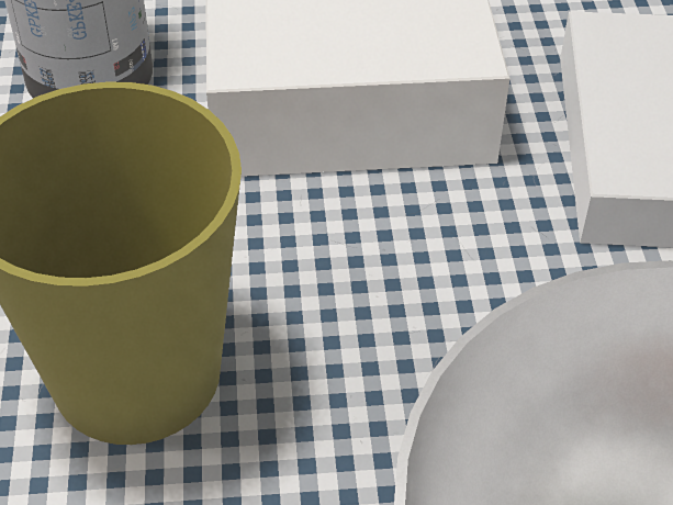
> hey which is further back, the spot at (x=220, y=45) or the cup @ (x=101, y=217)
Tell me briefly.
Probably the spot at (x=220, y=45).
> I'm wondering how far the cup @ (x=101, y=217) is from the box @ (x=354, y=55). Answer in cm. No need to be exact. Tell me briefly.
~13 centimeters
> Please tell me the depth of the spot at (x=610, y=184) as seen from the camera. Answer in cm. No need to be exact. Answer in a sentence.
It's 47 centimeters away.
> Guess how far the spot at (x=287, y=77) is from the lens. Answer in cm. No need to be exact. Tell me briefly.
48 centimeters from the camera.
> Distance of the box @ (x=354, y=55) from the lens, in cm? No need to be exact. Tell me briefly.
Roughly 49 centimeters from the viewpoint.
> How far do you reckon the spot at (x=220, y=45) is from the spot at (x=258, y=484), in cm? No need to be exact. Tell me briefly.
About 19 centimeters.
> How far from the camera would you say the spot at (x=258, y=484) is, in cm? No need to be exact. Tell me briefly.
Close to 41 centimeters.
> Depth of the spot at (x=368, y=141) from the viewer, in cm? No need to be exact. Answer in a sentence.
I'd say 51 centimeters.
